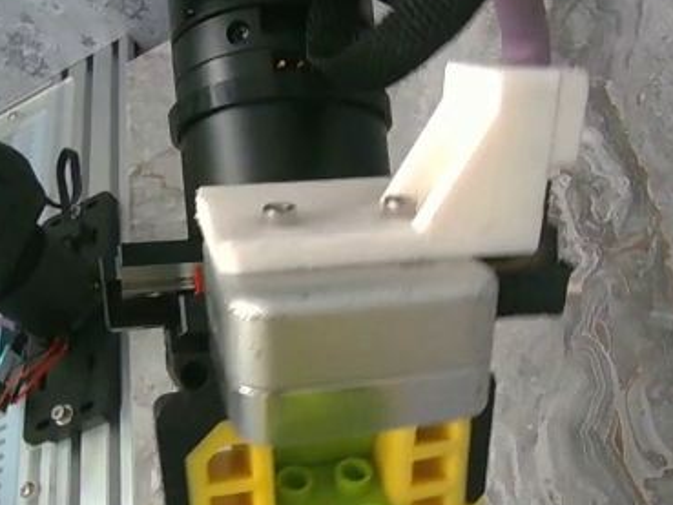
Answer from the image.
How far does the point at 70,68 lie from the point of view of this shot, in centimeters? It's roughly 71.7 cm from the lens.
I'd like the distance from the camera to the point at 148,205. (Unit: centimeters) The point at 148,205 sits about 54.6 cm away.
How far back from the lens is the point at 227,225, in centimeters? Around 11.3 cm.
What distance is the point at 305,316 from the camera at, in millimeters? 99 mm.
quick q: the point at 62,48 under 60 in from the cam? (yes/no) Yes.
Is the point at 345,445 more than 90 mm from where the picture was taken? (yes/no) Yes.
